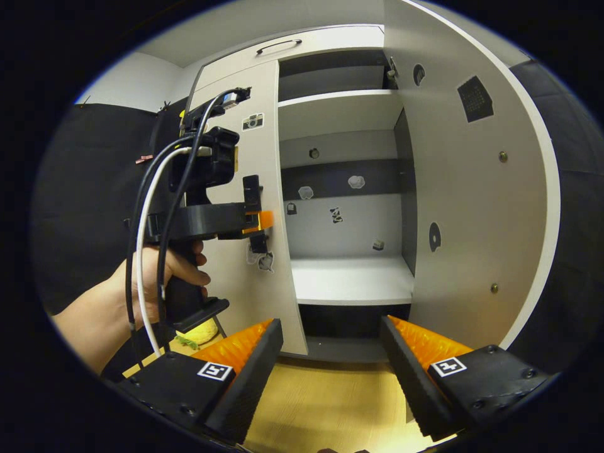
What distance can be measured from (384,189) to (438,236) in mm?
361

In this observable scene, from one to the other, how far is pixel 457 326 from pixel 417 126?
0.939 feet

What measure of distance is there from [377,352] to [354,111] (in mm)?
637

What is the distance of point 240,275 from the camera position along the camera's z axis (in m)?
0.382

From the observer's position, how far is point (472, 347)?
0.083 m

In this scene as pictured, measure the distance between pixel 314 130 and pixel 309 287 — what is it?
1.524 feet

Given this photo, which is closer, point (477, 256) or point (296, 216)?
point (477, 256)

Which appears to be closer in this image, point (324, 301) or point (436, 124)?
point (436, 124)

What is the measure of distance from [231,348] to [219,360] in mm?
17

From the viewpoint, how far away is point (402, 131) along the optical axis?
374 millimetres

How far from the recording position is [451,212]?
15.6 cm

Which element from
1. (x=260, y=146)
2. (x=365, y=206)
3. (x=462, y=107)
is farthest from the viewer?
(x=365, y=206)

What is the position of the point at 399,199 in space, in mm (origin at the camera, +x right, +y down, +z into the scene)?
(272, -89, 512)

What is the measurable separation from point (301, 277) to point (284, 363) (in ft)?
1.082

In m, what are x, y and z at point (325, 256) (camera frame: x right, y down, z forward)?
(0.072, 0.105, 0.610)

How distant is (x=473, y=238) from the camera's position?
0.372 ft

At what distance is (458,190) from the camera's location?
0.440 feet

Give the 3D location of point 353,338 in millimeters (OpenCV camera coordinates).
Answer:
(124, 325, 429)

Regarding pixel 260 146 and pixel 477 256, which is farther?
pixel 260 146

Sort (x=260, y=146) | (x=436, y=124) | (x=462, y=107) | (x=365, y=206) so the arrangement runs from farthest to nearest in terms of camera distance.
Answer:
(x=365, y=206)
(x=260, y=146)
(x=436, y=124)
(x=462, y=107)

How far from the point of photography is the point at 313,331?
0.482 m

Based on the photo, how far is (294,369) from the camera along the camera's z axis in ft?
1.455

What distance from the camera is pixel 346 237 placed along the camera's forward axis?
0.580m
